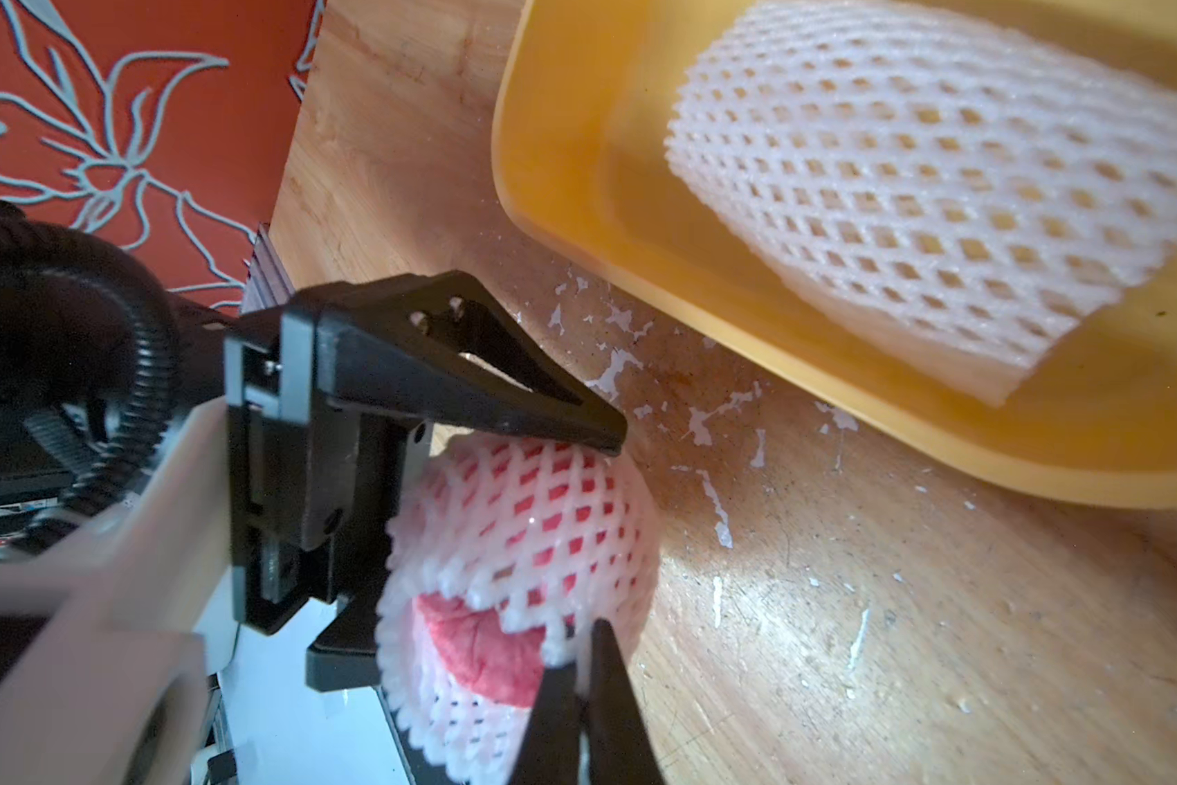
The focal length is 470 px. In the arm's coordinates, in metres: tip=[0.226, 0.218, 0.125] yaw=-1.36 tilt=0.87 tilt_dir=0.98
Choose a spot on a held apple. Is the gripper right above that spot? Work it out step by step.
Held apple: pixel (483, 654)
Going straight down, the gripper lands at: (772, 552)
Offset right in the image ≈ -0.026 m
Offset up in the image ≈ -0.007 m
Image right, in the arm's axes = (cos(yaw), sin(yaw)) = (cos(-1.36), sin(-1.36)) = (0.209, -0.978)
Image up, in the arm's axes = (-sin(yaw), cos(yaw)) = (0.978, 0.209)
Move = offset right × image right + offset up × image up = -0.026 × (0.209, -0.978) + (-0.007) × (0.978, 0.209) = (-0.012, 0.024) m
New position = tip + move = (0.226, 0.218) + (-0.012, 0.024) = (0.214, 0.242) m
Length of the move = √((-0.012)² + 0.024²) = 0.027 m
Lined up (within 0.02 m)? 0.027 ≥ 0.02, so no
